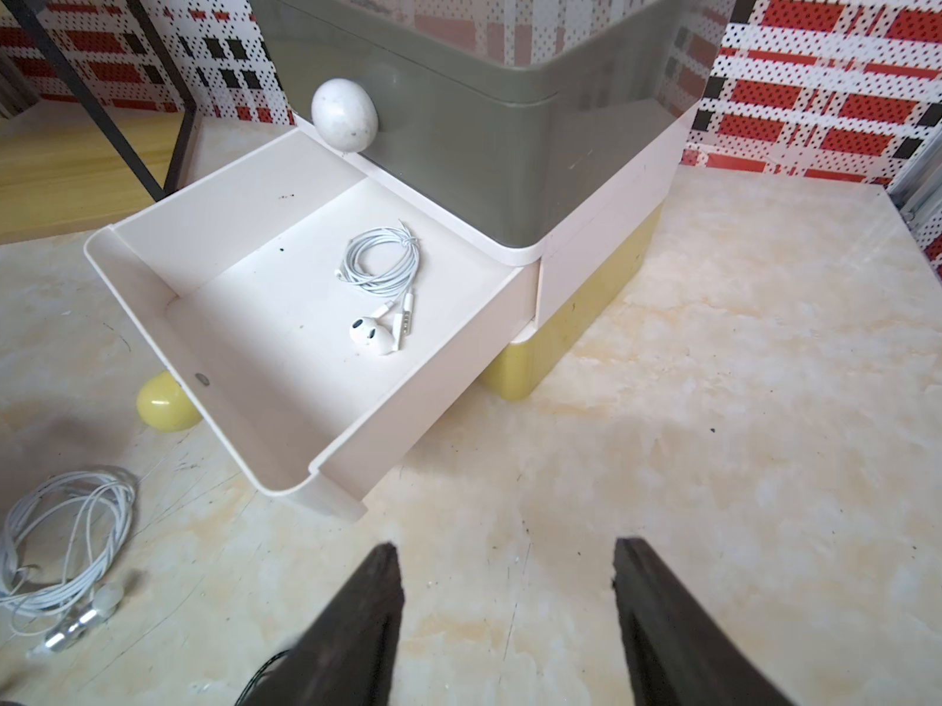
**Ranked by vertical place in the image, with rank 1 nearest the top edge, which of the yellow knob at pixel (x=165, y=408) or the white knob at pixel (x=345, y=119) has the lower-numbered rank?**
The white knob.

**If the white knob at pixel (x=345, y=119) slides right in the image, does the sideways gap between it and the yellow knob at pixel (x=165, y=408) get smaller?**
No.

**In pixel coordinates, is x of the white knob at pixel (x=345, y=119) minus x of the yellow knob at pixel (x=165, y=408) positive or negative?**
Positive.

